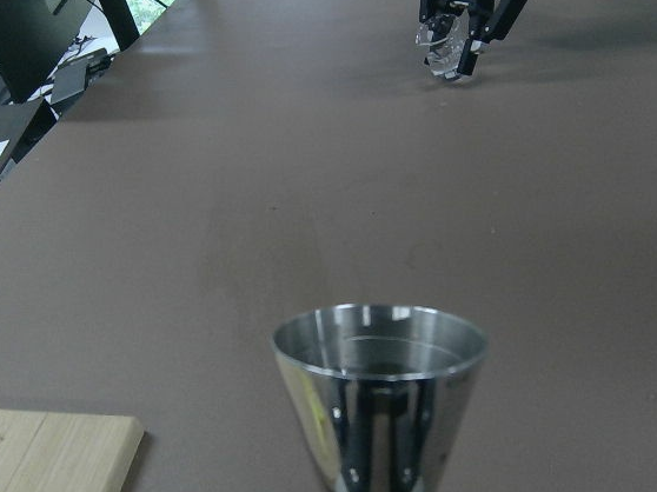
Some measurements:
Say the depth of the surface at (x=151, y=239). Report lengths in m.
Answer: The camera is 0.507 meters from the surface at (x=151, y=239).
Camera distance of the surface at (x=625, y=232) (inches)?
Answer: Maybe 16.7 inches.
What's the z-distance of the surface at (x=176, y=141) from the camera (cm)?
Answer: 63.9 centimeters from the camera.
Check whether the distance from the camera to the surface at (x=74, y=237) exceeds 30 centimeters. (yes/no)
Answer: yes
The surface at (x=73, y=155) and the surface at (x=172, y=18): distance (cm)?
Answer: Approximately 45.1 centimeters.
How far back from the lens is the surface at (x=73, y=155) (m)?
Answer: 0.648 meters from the camera.
